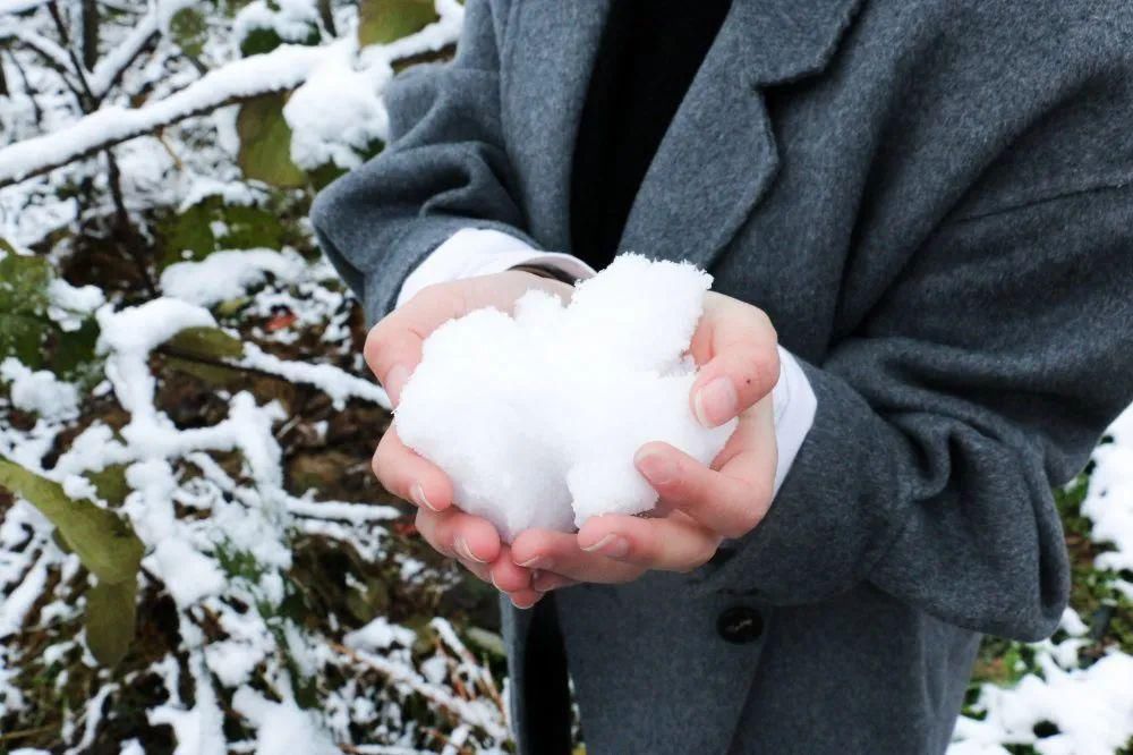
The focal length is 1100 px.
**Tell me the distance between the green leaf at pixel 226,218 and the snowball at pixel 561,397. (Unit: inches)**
18.5 in

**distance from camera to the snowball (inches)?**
15.2 in

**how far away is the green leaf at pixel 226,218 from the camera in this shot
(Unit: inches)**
30.4 in

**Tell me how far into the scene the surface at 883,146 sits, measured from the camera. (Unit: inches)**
17.5 in

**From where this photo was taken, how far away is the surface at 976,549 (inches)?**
17.4 in

